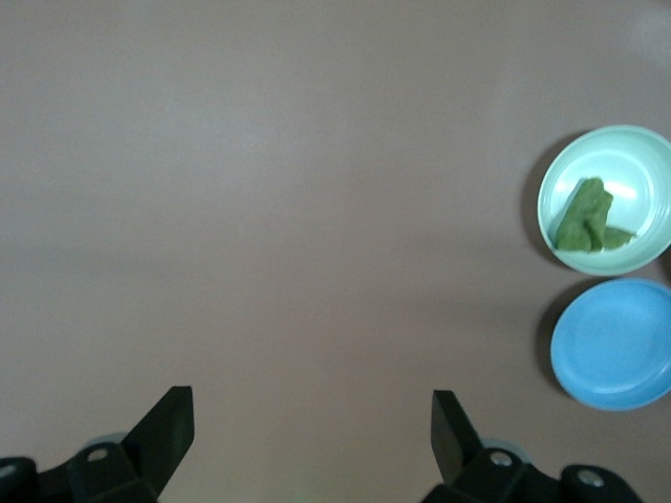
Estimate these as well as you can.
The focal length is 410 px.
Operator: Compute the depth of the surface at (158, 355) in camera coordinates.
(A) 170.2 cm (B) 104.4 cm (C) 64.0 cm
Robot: C
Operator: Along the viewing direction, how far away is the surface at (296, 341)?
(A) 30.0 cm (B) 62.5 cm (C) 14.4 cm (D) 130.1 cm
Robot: B
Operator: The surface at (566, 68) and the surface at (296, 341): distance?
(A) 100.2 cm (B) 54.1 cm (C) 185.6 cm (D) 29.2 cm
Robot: B
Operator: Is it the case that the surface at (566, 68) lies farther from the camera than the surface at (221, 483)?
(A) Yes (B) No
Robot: B
